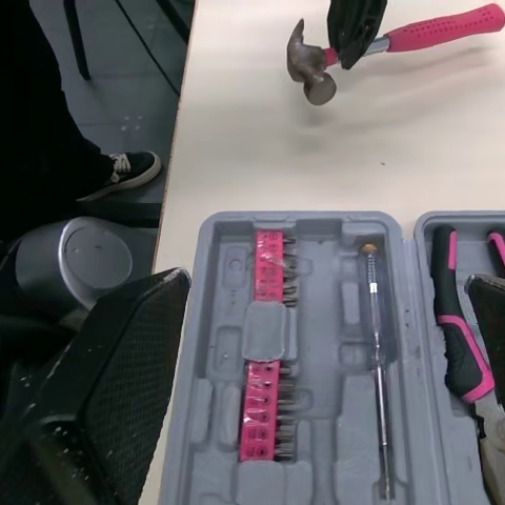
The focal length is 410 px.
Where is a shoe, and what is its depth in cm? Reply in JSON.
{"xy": [136, 168], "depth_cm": 105.1}
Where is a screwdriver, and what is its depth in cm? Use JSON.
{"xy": [369, 251], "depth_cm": 23.7}
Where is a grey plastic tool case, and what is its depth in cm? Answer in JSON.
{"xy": [335, 470], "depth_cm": 18.6}
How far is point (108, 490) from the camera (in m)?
0.060
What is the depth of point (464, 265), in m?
0.244
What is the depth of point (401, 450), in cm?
18.8
